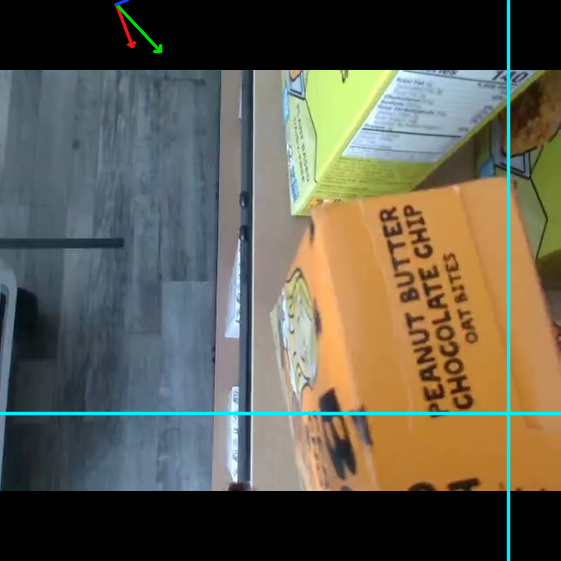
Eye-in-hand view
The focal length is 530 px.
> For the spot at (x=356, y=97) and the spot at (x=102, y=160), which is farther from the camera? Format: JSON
{"result": "spot at (x=102, y=160)"}
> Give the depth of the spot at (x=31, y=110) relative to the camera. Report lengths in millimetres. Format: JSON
{"result_mm": 1019}
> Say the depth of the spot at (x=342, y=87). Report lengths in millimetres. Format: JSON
{"result_mm": 192}
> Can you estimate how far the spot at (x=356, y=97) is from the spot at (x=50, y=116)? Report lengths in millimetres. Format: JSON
{"result_mm": 1003}
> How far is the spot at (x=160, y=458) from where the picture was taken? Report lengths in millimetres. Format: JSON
{"result_mm": 900}
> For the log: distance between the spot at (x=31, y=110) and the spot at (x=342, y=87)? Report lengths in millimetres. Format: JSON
{"result_mm": 1009}
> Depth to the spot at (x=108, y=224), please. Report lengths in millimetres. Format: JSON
{"result_mm": 984}
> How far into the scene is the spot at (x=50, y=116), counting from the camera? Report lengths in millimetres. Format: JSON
{"result_mm": 1021}
